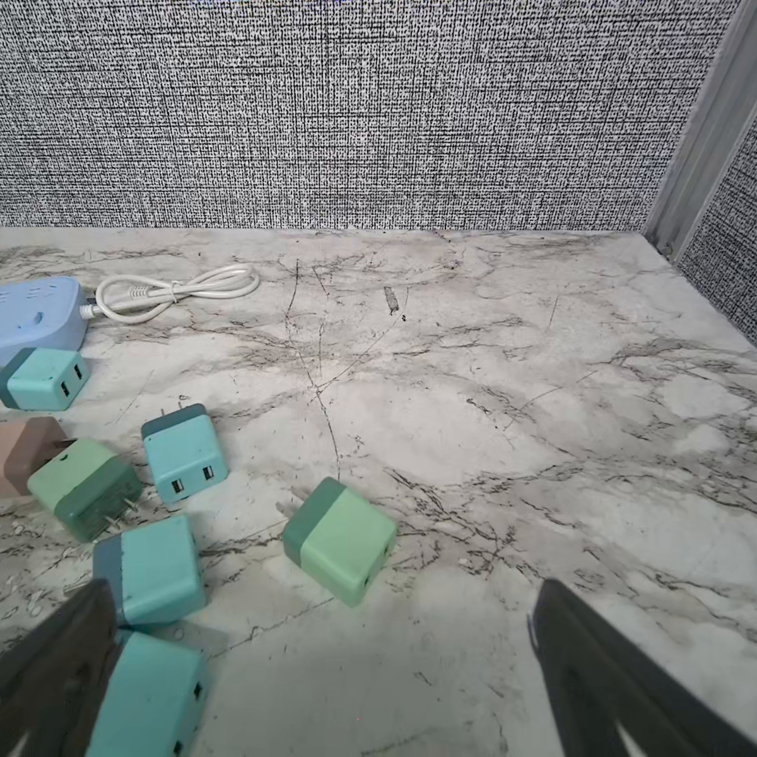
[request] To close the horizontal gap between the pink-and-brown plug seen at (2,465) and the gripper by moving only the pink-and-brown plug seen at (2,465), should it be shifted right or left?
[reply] Right
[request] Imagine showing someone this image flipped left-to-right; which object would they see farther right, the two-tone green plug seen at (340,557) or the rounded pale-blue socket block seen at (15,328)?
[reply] The rounded pale-blue socket block
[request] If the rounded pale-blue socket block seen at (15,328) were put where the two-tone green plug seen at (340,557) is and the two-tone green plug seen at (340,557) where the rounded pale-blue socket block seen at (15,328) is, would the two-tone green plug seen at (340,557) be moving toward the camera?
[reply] No
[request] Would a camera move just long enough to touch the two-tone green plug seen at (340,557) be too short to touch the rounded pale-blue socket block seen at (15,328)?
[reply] Yes
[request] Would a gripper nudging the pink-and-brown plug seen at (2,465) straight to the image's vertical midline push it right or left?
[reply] Right
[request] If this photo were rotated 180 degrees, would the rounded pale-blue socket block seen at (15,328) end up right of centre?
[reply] Yes
